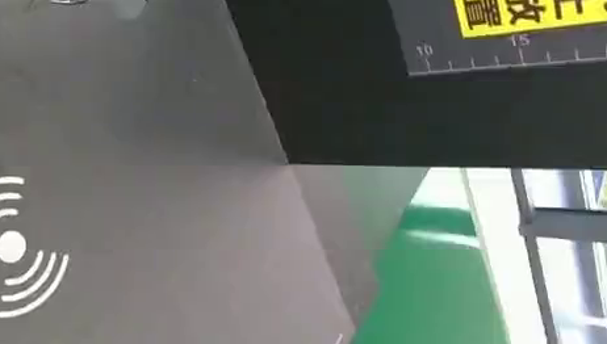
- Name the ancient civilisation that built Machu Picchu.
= The Inca
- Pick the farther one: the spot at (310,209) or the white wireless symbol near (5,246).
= spot at (310,209)
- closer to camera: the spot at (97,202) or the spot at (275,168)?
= spot at (97,202)
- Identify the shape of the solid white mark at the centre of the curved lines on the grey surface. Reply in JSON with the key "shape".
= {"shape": "circle"}
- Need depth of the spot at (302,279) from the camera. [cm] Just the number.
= 33.5
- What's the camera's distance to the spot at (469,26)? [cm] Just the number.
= 21.5
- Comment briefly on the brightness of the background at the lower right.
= Very bright, partly overexposed
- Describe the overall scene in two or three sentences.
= A smooth grey surface with white curved-line markings fills the left side, meeting a black area that has a printed ruler scale and a yellow label with dark characters. At the lower right, a green floor and a brightly lit background with grey bars or framing are visible.
